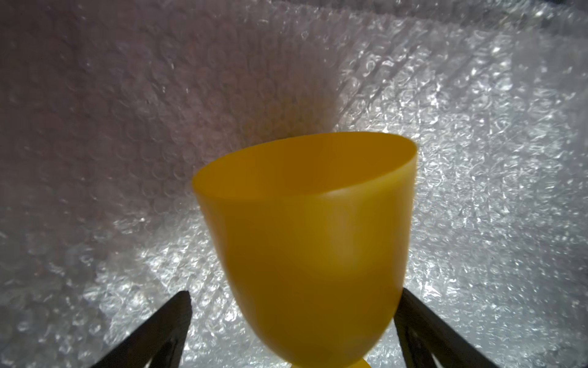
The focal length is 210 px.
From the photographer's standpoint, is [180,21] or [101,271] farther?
[101,271]

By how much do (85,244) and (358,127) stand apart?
17.9 cm

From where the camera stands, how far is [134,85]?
104 millimetres

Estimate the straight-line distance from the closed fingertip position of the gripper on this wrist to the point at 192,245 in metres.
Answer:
0.079

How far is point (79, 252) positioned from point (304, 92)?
16.3 centimetres

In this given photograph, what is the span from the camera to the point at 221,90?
0.362 feet

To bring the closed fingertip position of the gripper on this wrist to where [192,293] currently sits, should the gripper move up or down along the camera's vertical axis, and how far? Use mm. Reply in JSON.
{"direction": "down", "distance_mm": 24}

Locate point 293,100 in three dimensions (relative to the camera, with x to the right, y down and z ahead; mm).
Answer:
(1, -43, 118)

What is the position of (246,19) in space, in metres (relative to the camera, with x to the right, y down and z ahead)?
(-0.022, -0.075, 0.102)

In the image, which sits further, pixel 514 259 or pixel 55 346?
pixel 514 259

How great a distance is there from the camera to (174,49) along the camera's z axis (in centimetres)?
10.2

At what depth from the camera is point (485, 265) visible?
0.178 metres

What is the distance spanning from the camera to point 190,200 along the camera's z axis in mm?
128

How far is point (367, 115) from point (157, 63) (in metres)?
0.116

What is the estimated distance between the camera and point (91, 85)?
102 mm

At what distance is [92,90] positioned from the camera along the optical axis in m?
0.103

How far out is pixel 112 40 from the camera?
0.097 m

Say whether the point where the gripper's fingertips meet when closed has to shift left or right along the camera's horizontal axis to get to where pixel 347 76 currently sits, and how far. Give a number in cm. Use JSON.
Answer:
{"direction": "right", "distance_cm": 3.1}

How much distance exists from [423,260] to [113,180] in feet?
0.734

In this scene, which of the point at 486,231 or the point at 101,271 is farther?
the point at 486,231

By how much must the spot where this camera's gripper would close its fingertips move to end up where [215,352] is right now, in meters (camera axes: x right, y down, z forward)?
(-0.061, 0.078, 0.070)

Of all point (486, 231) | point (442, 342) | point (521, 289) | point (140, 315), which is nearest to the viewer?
point (442, 342)

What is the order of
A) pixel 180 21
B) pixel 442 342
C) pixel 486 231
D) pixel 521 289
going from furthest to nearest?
1. pixel 521 289
2. pixel 486 231
3. pixel 180 21
4. pixel 442 342

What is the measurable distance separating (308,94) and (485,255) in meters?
0.196

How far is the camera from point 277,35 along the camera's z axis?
4.14 inches

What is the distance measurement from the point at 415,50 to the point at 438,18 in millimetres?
18

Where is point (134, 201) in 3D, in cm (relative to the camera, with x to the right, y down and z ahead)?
(-9.4, 1.1, 12.2)
